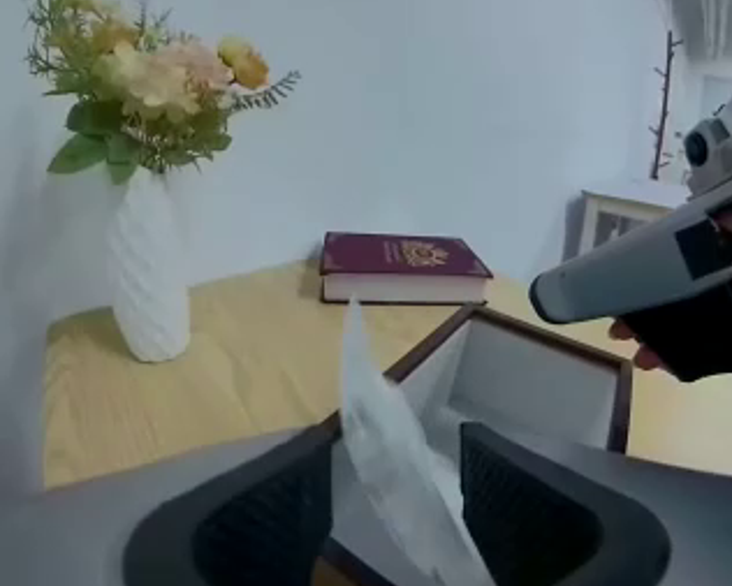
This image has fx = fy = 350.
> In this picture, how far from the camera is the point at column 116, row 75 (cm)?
Close to 18.8 cm.
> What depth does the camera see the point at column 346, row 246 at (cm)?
Approximately 48.3 cm.
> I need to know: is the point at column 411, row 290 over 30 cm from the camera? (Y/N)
Y
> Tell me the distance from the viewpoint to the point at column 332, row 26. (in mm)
426 mm from the camera.
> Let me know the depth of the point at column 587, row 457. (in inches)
Estimated at 2.5 in.
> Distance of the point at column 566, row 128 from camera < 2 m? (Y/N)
Y
